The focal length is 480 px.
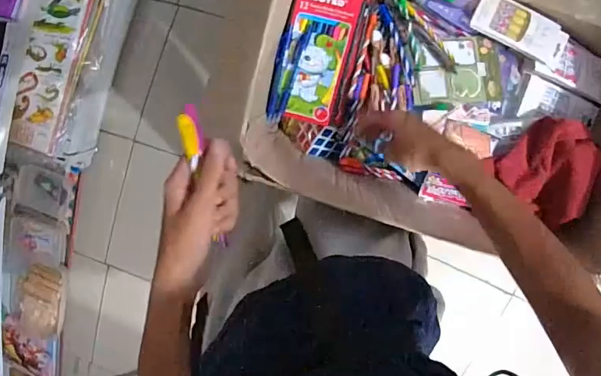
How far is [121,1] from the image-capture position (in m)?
1.065

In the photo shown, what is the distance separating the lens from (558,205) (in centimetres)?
60.3

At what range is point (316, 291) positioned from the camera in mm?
437

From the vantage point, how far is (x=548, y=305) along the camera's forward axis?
362mm

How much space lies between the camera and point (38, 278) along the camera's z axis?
4.057 feet

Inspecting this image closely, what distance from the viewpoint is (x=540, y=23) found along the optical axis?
598 mm

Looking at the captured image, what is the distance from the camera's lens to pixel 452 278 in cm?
175.8

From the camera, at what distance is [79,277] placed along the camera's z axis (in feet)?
4.528

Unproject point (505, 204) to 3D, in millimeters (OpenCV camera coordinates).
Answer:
(189, 8, 419)

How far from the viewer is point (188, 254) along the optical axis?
38.4cm
